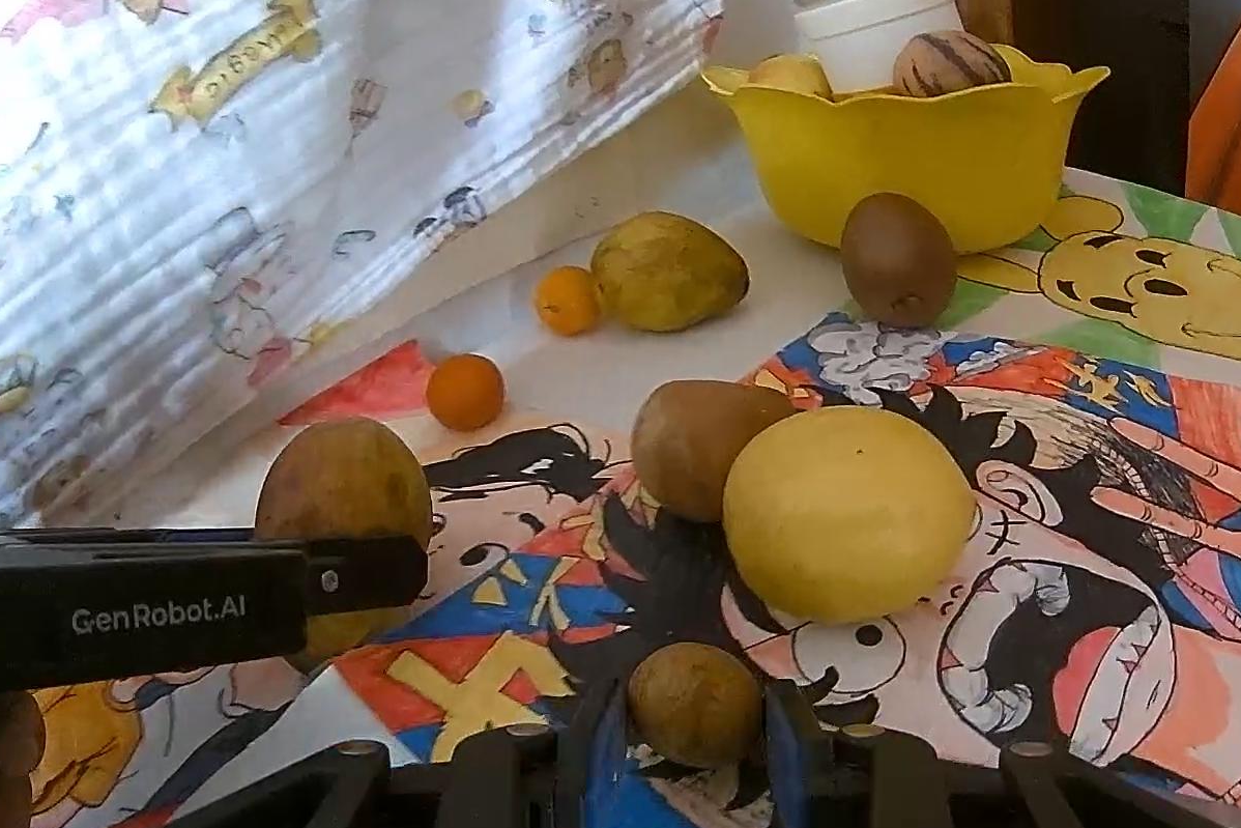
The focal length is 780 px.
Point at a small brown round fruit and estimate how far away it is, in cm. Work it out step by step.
Pixel: (695, 704)
Endpoints: (695, 641), (695, 768)
Size in pixels = 768 - 641 = 127 px
Physical size ≈ 2.4 cm
Depth = focal length · physical size / size in pixels = 780 · 2.4 / 127 = 14.7 cm
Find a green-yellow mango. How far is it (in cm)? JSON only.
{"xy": [669, 272], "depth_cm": 32.3}
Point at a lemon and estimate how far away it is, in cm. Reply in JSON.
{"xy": [847, 515], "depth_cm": 17.3}
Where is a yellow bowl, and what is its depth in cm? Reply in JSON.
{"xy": [904, 152], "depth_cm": 30.7}
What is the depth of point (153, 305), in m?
0.212
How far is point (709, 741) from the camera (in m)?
0.135
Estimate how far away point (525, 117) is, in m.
0.313
